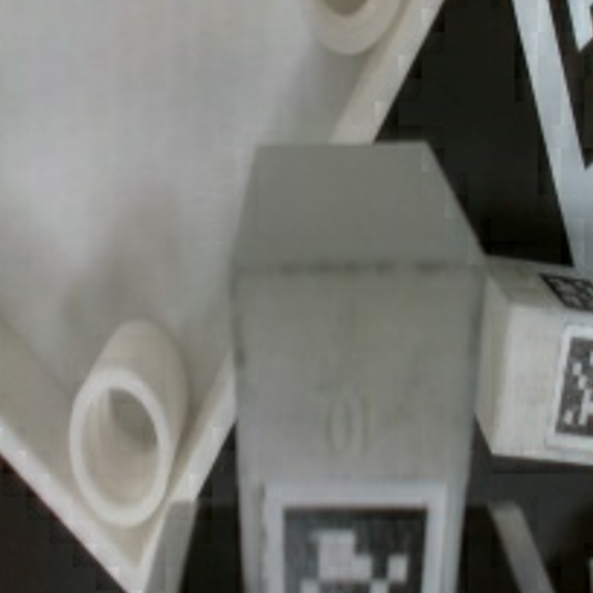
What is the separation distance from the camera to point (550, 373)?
146mm

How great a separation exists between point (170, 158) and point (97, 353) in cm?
5.0

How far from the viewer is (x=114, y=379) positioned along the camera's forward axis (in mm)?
148

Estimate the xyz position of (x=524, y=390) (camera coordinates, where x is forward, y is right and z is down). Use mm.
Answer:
(147, 74, 17)

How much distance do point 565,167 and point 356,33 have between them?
0.090 metres

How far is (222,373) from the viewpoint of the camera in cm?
16.0

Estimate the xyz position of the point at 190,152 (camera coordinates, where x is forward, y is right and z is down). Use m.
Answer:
(0.161, -0.037, -0.028)

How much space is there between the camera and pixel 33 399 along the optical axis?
0.533 ft

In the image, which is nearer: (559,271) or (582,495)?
(559,271)

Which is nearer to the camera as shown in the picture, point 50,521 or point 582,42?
point 582,42

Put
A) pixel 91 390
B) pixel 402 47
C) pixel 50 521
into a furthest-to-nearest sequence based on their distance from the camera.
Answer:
pixel 50 521, pixel 91 390, pixel 402 47

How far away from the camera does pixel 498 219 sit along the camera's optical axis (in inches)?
6.61

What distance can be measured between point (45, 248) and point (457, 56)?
0.491 feet

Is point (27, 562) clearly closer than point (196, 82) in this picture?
No

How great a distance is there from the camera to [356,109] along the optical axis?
133mm

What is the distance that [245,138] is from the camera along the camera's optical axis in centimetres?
15.9

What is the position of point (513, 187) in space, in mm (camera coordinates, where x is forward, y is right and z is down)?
(166, 79, -22)

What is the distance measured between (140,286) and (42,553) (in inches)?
3.26

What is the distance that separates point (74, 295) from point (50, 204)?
0.019 m

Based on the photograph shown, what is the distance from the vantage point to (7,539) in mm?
193

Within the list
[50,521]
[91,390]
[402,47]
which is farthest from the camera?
[50,521]

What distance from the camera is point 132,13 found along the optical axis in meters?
0.152

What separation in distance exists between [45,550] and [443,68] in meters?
0.190
